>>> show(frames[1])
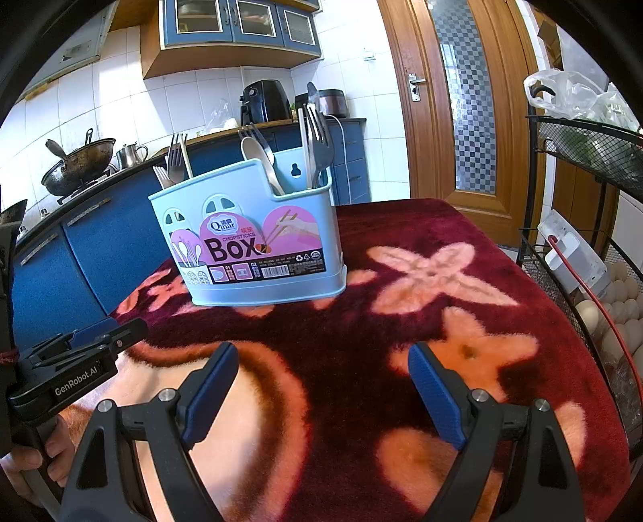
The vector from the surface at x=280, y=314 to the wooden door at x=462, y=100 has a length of 146 cm.
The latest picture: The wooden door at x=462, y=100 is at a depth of 92 cm.
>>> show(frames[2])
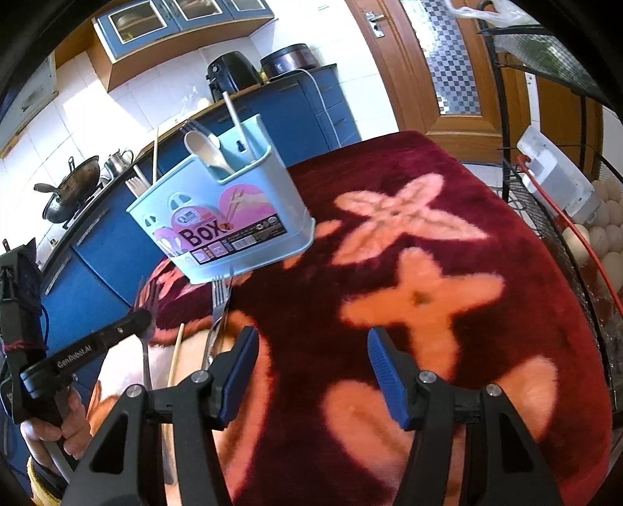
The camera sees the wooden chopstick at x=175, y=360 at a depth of 20 cm.
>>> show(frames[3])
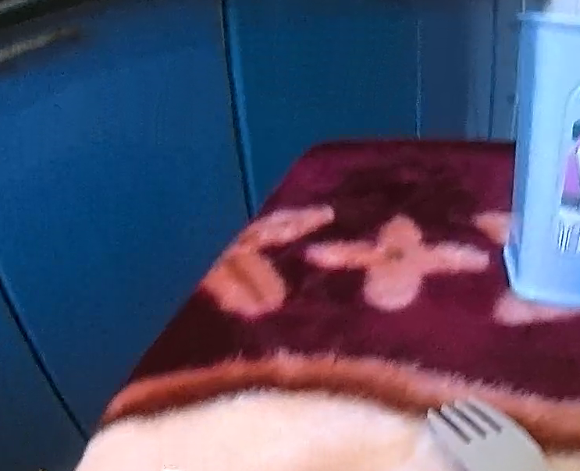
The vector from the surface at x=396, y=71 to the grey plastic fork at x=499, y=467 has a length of 89 cm.
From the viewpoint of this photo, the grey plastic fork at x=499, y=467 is 13 cm away.
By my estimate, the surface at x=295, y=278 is 27 cm from the camera.
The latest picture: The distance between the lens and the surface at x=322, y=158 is 46 cm.
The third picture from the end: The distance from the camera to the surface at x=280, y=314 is 23 cm.
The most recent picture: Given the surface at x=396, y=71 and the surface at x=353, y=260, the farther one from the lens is the surface at x=396, y=71.
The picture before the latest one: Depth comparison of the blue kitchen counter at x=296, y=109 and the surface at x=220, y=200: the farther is the blue kitchen counter at x=296, y=109.
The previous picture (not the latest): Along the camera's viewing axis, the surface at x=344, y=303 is 17 cm out.
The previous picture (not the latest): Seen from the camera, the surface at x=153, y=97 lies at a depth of 82 cm.
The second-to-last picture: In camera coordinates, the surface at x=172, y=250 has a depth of 26 cm.
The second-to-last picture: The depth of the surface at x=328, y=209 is 29 cm.
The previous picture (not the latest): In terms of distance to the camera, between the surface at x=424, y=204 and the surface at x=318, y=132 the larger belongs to the surface at x=318, y=132.
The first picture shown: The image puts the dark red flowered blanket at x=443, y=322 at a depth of 17 cm.
